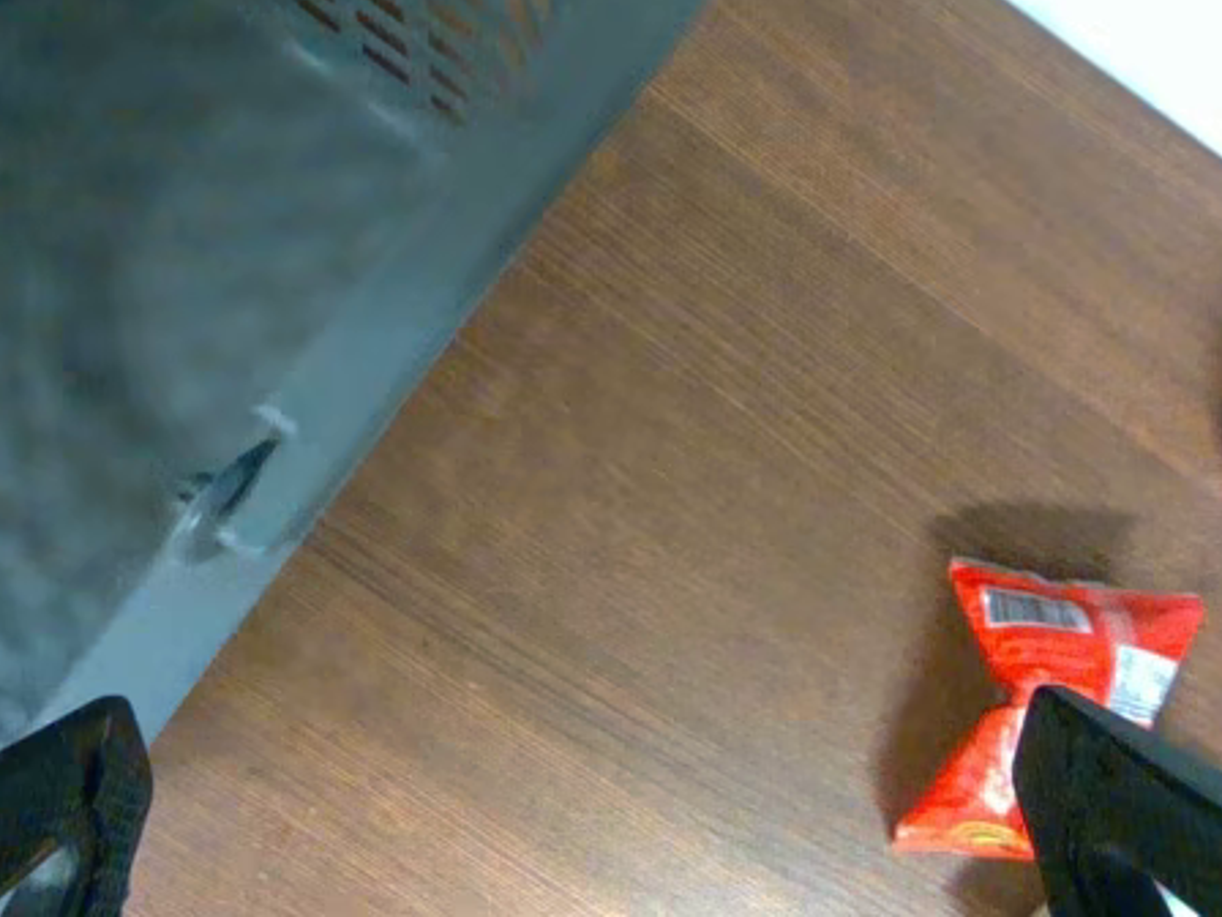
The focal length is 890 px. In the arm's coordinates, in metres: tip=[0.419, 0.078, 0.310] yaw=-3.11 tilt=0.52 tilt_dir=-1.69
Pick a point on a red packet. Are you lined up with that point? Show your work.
Red packet: pixel (1092, 639)
Where the gripper would land: (526, 540)
Error right in the image ≈ 0.249 m
Error up in the image ≈ -0.039 m
Image right, in the arm's axes = (cos(yaw), sin(yaw)) = (cos(-3.11), sin(-3.11)) = (-1.000, -0.032)
Image up, in the arm's axes = (-sin(yaw), cos(yaw)) = (0.032, -1.000)
Move = error right × image right + error up × image up = 0.249 × (-1.000, -0.032) + (-0.039) × (0.032, -1.000) = (-0.250, 0.031) m
New position = tip + move = (0.419, 0.078) + (-0.250, 0.031) = (0.169, 0.109) m
Length of the move = √((-0.250)² + 0.031²) = 0.252 m
Lined up (within 0.02 m)? 0.252 ≥ 0.02, so no
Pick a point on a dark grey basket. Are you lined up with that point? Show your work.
Dark grey basket: pixel (85, 328)
Where the gripper would land: (526, 540)
Error right in the image ≈ -0.188 m
Error up in the image ≈ 0.090 m
Image right, in the arm's axes = (cos(yaw), sin(yaw)) = (cos(-3.11), sin(-3.11)) = (-1.000, -0.032)
Image up, in the arm's axes = (-sin(yaw), cos(yaw)) = (0.032, -1.000)
Move = error right × image right + error up × image up = -0.188 × (-1.000, -0.032) + 0.090 × (0.032, -1.000) = (0.191, -0.084) m
New position = tip + move = (0.419, 0.078) + (0.191, -0.084) = (0.610, -0.006) m
Length of the move = √(0.191² + (-0.084)²) = 0.209 m
Lined up (within 0.02 m)? 0.209 ≥ 0.02, so no
